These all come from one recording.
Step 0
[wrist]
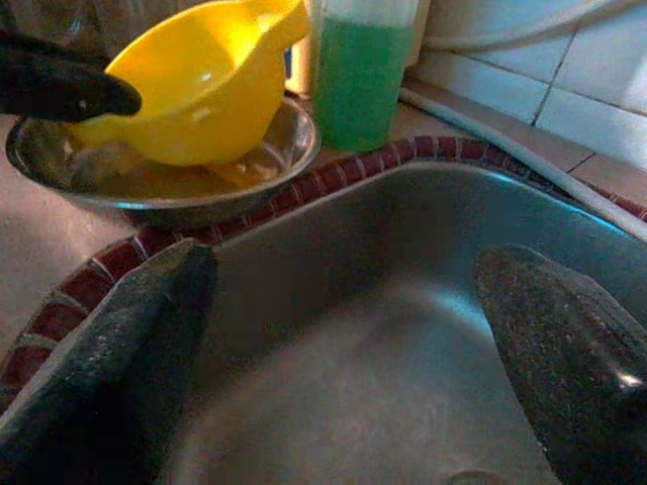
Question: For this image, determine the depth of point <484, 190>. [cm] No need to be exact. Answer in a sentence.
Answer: From the lens, point <484, 190> is about 32 cm away.

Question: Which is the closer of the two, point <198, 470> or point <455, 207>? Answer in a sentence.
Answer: Comparing point <198, 470> and point <455, 207>, the smaller distance from the camera belongs to point <198, 470>.

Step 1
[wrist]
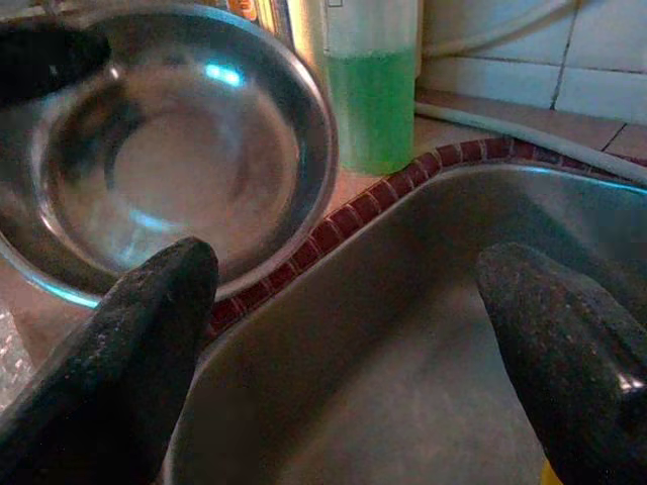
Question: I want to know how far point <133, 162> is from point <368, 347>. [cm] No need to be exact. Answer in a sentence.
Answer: The distance separating point <133, 162> and point <368, 347> is roughly 22 cm.

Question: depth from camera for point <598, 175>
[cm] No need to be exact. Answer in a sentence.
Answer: Measured from the camera, point <598, 175> is 28 cm away.

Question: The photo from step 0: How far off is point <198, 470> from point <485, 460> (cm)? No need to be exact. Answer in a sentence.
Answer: A string stretched from point <485, 460> to point <198, 470> would measure 20 cm.

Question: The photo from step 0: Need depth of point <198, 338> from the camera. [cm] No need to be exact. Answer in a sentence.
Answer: Measured from the camera, point <198, 338> is 9 cm away.

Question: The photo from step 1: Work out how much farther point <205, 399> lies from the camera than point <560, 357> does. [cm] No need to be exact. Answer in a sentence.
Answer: With point <560, 357> set to zero depth, point <205, 399> sits at 14 cm.

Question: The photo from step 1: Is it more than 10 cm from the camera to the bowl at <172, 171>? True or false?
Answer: True.

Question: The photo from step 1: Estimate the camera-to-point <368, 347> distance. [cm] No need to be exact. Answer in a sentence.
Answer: In camera coordinates, point <368, 347> has a depth of 33 cm.

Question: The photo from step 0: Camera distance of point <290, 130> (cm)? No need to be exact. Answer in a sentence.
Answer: The camera is separated from point <290, 130> by 27 cm.

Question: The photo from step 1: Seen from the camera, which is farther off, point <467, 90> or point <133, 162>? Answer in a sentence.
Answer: Comparing point <467, 90> with point <133, 162>, the object at greater depth is point <467, 90>.

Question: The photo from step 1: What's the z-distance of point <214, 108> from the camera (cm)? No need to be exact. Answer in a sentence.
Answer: The estimated depth of point <214, 108> from the camera is 22 cm.

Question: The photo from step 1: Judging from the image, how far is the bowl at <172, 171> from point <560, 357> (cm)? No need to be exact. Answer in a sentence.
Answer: The 3D distance between the bowl at <172, 171> and point <560, 357> comes to 20 cm.

